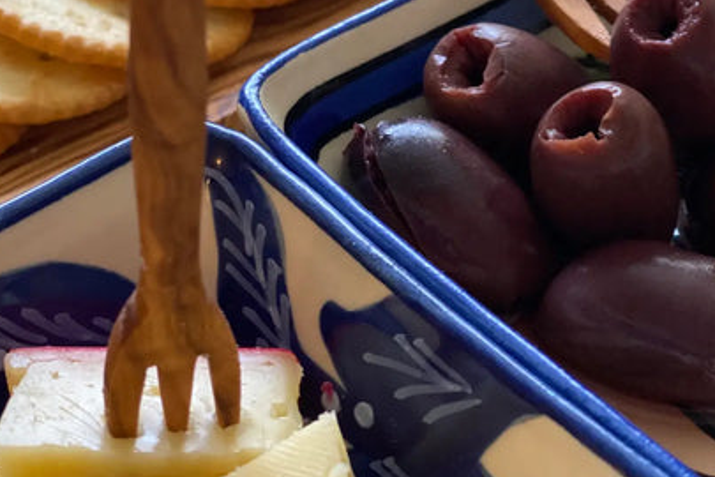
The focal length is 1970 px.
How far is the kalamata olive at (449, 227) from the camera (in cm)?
19.1
